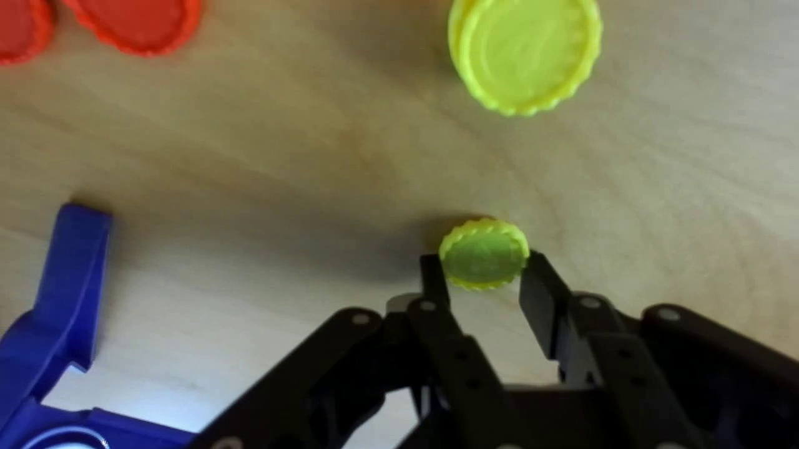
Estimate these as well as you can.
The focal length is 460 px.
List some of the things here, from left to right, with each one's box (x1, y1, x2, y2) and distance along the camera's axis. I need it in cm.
blue plastic part: [0, 204, 194, 449], 16.0 cm
red bottle cap: [0, 0, 53, 65], 11.6 cm

